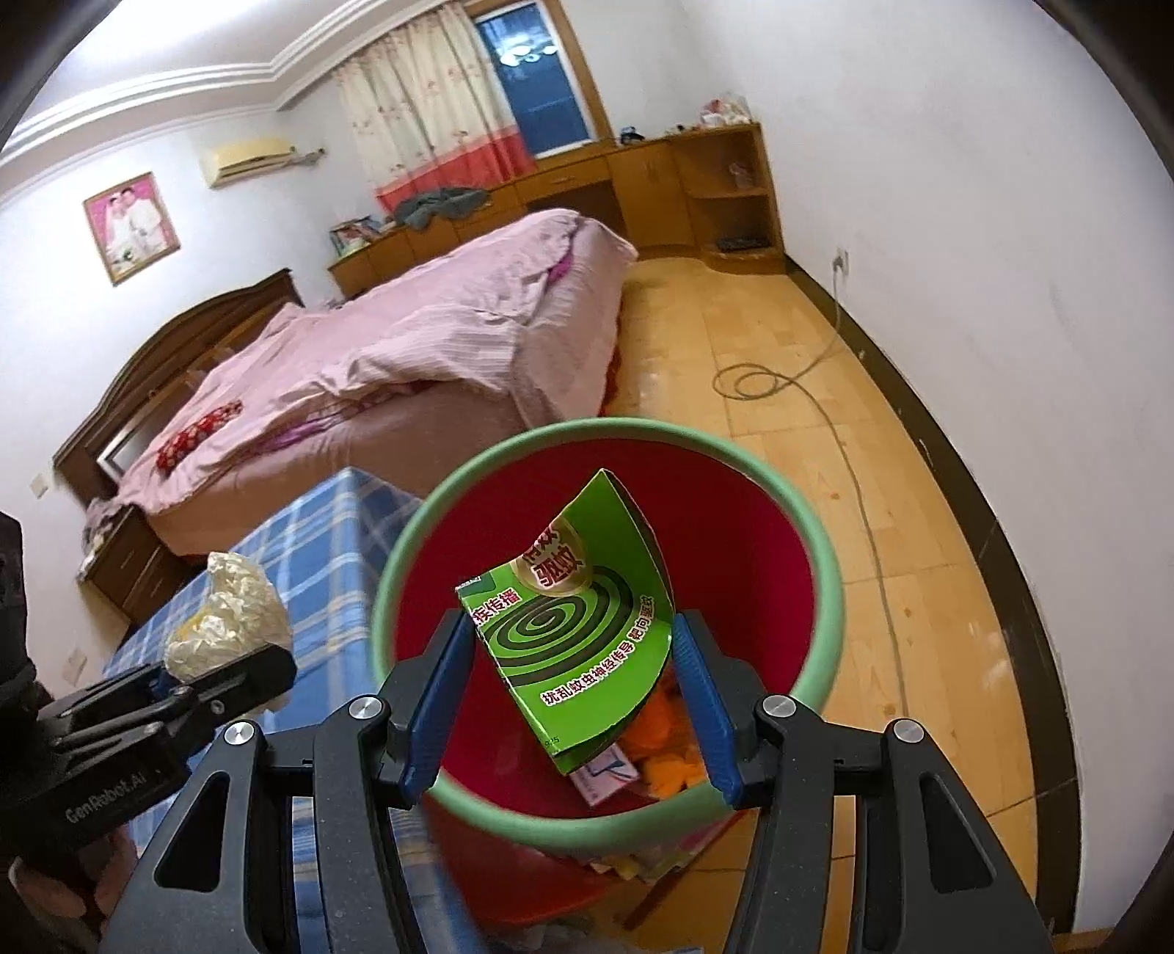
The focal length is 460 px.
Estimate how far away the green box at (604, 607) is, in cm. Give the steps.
Real size ~ 5.2 cm
Edges: (499, 676), (666, 568)
Apparent size = sqrt((666 - 499)**2 + (676 - 568)**2) = 199 px
Distance from the camera = focal length * real size / apparent size = 460 * 5.2 / 199 = 12.0 cm
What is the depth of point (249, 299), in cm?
215.4
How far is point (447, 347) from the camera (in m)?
0.752
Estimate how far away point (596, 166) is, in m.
2.286
